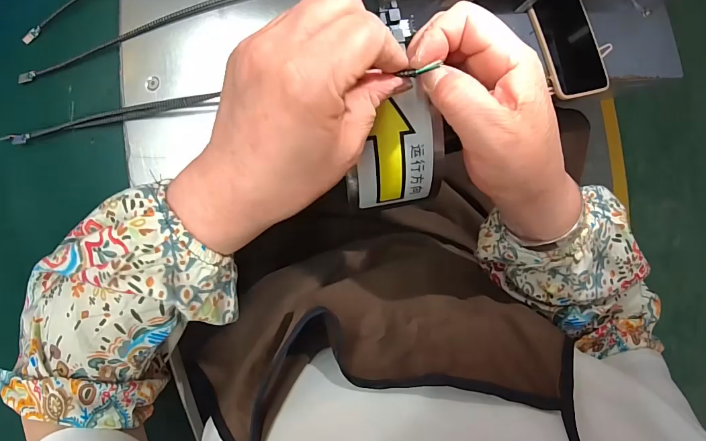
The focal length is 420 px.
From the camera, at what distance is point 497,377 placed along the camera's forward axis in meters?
0.20

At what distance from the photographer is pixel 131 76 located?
0.820 ft

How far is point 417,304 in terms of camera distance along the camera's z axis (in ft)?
0.85

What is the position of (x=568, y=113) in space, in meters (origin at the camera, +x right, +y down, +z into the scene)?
(0.335, -0.161, 0.564)

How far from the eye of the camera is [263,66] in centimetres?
15.0

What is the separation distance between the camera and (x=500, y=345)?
215 millimetres

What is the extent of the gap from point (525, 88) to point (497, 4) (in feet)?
0.98

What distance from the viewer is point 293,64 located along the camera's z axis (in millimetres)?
146

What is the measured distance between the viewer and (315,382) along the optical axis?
209 millimetres

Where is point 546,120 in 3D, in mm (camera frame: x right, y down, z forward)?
(92, -46, 176)

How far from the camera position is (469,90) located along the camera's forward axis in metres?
0.17

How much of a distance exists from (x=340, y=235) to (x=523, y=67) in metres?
0.36

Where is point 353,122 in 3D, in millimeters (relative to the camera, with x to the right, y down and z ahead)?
(0, -44, 184)

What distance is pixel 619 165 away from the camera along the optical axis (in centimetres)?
115.7
